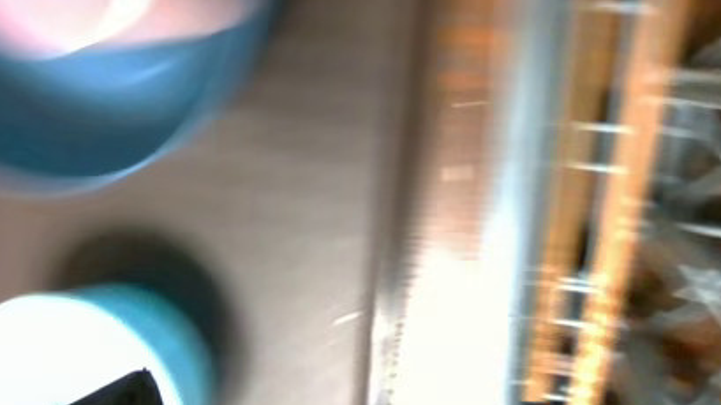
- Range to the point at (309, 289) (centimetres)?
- Its depth is about 27.9 centimetres.
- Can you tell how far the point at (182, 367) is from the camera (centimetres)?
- Its depth is about 27.8 centimetres.
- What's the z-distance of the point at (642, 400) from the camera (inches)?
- Around 7.1 inches.
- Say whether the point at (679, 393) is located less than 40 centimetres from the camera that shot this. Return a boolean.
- True
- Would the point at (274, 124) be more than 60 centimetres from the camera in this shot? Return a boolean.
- False
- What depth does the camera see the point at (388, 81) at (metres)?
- About 0.248 metres from the camera.
